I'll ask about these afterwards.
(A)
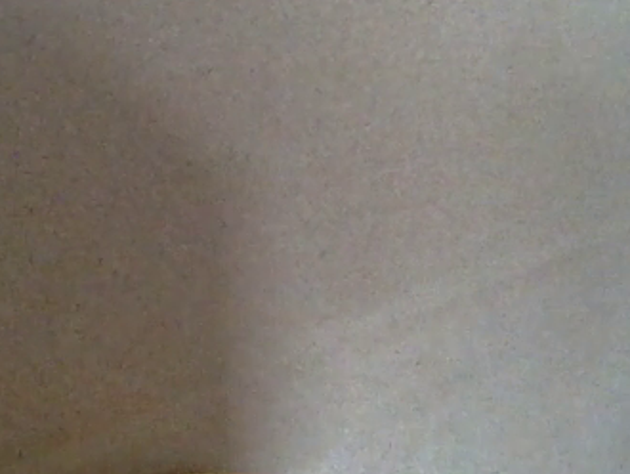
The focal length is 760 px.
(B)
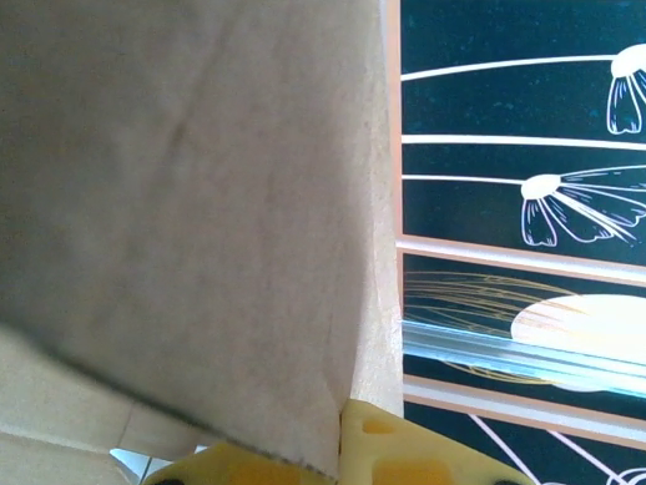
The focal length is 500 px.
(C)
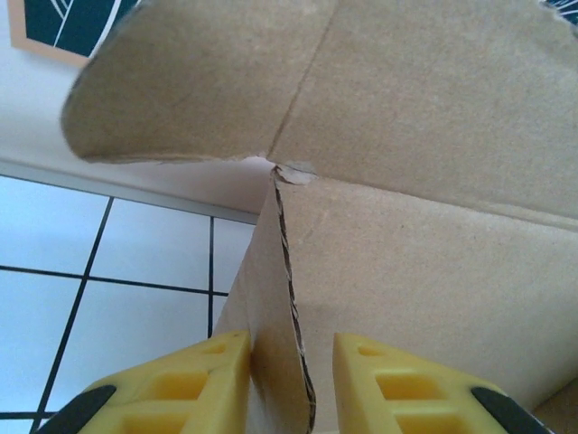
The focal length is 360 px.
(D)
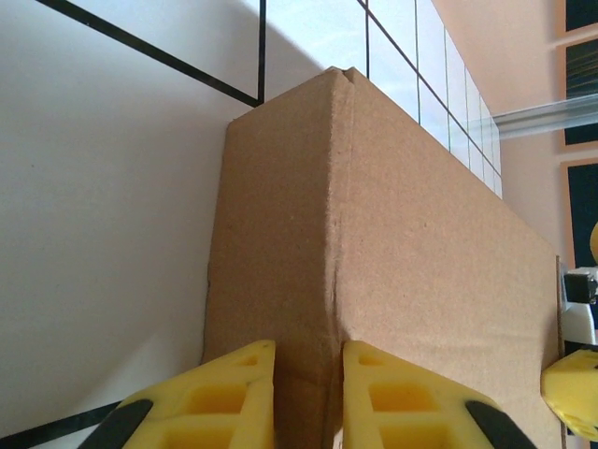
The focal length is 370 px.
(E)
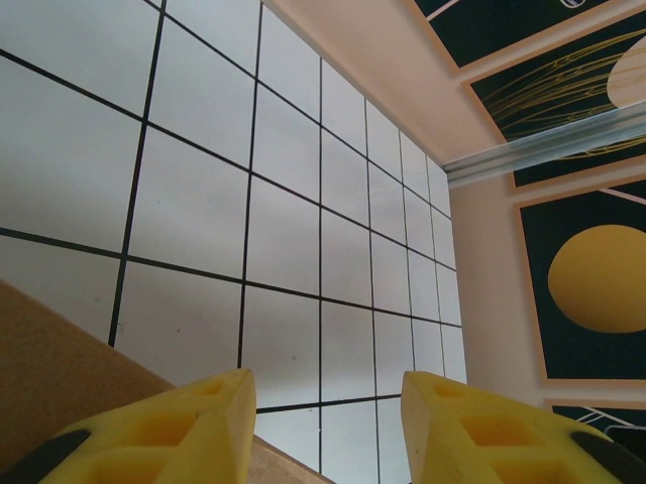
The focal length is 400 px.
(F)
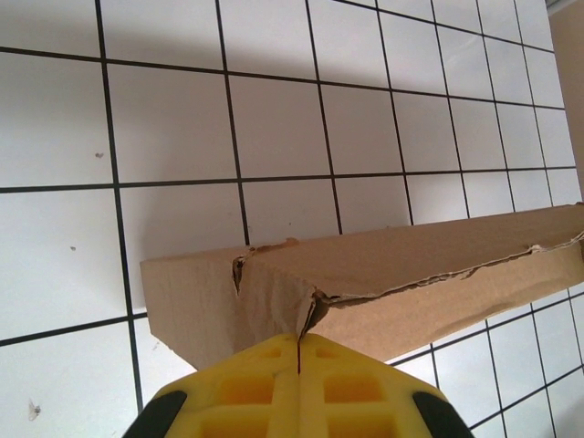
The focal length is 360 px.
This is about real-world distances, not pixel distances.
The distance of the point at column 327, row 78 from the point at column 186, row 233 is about 22 centimeters.
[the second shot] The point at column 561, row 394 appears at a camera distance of 76 centimeters.
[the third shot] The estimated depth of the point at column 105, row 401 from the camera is 6 centimeters.
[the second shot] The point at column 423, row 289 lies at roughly 71 centimeters from the camera.
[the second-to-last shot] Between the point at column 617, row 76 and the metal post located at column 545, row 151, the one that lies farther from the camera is the metal post located at column 545, row 151.
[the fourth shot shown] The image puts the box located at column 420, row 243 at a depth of 13 centimeters.
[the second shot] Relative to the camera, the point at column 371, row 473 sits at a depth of 7 centimeters.
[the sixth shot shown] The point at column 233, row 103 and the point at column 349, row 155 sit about 13 centimeters from each other.
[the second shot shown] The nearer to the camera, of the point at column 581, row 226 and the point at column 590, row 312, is the point at column 581, row 226.
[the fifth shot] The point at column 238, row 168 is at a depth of 35 centimeters.
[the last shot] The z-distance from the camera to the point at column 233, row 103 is 33 centimeters.
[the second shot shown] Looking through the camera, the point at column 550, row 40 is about 35 centimeters away.
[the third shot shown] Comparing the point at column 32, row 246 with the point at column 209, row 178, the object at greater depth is the point at column 209, row 178.
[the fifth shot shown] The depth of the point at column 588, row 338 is 64 centimeters.
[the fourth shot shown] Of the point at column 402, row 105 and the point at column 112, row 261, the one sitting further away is the point at column 402, row 105.
